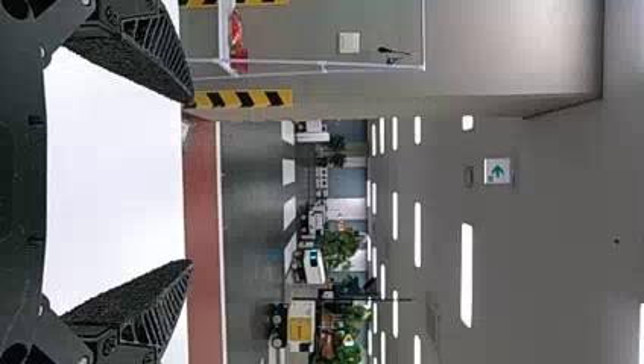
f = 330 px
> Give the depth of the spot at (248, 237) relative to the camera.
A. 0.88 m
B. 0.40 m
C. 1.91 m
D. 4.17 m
D. 4.17 m
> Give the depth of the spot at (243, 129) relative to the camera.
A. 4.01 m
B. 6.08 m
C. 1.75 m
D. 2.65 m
A. 4.01 m
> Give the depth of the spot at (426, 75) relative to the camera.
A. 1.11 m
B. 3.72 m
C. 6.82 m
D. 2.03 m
D. 2.03 m
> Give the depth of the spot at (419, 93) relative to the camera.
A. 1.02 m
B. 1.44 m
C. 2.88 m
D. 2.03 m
D. 2.03 m
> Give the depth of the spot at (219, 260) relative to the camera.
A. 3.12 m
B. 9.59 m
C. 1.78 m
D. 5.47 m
A. 3.12 m
